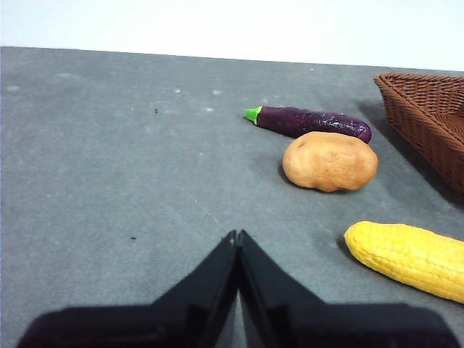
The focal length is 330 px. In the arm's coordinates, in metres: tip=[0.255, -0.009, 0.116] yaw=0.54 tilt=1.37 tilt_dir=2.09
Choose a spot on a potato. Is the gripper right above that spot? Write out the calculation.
Potato: pixel (330, 162)
Where the gripper would land: below the image
Error right in the image ≈ 0.095 m
Error up in the image ≈ 0.178 m
Image right, in the arm's axes = (cos(yaw), sin(yaw)) = (cos(0.54), sin(0.54)) = (0.858, 0.514)
Image up, in the arm's axes = (-sin(yaw), cos(yaw)) = (-0.514, 0.858)
Move = error right · image right + error up · image up = 0.095 · (0.858, 0.514) + 0.178 · (-0.514, 0.858) = (-0.010, 0.202) m
Goal = tip + move = (0.255, -0.009) + (-0.010, 0.202) = (0.245, 0.193) m
Distance to move = √((-0.010)² + 0.202²) = 0.202 m
Lined up (within 0.02 m)? 0.202 ≥ 0.02, so no
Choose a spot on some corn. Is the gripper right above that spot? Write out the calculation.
Corn: pixel (409, 258)
Where the gripper would land: below the image
Error right in the image ≈ 0.131 m
Error up in the image ≈ 0.071 m
Image right, in the arm's axes = (cos(yaw), sin(yaw)) = (cos(0.54), sin(0.54)) = (0.858, 0.514)
Image up, in the arm's axes = (-sin(yaw), cos(yaw)) = (-0.514, 0.858)
Move = error right · image right + error up · image up = 0.131 · (0.858, 0.514) + 0.071 · (-0.514, 0.858) = (0.076, 0.128) m
Goal = tip + move = (0.255, -0.009) + (0.076, 0.128) = (0.331, 0.119) m
Distance to move = √(0.076² + 0.128²) = 0.149 m
Lined up (within 0.02 m)? 0.149 ≥ 0.02, so no
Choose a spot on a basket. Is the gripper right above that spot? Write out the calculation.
Basket: pixel (429, 123)
Where the gripper would land: below the image
Error right in the image ≈ 0.220 m
Error up in the image ≈ 0.249 m
Image right, in the arm's axes = (cos(yaw), sin(yaw)) = (cos(0.54), sin(0.54)) = (0.858, 0.514)
Image up, in the arm's axes = (-sin(yaw), cos(yaw)) = (-0.514, 0.858)
Move = error right · image right + error up · image up = 0.220 · (0.858, 0.514) + 0.249 · (-0.514, 0.858) = (0.061, 0.327) m
Goal = tip + move = (0.255, -0.009) + (0.061, 0.327) = (0.316, 0.318) m
Distance to move = √(0.061² + 0.327²) = 0.333 m
Lined up (within 0.02 m)? 0.333 ≥ 0.02, so no
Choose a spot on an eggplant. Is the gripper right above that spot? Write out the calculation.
Eggplant: pixel (308, 122)
Where the gripper would land: below the image
Error right in the image ≈ 0.097 m
Error up in the image ≈ 0.294 m
Image right, in the arm's axes = (cos(yaw), sin(yaw)) = (cos(0.54), sin(0.54)) = (0.858, 0.514)
Image up, in the arm's axes = (-sin(yaw), cos(yaw)) = (-0.514, 0.858)
Move = error right · image right + error up · image up = 0.097 · (0.858, 0.514) + 0.294 · (-0.514, 0.858) = (-0.068, 0.302) m
Goal = tip + move = (0.255, -0.009) + (-0.068, 0.302) = (0.187, 0.293) m
Distance to move = √((-0.068)² + 0.302²) = 0.310 m
Lined up (within 0.02 m)? 0.310 ≥ 0.02, so no
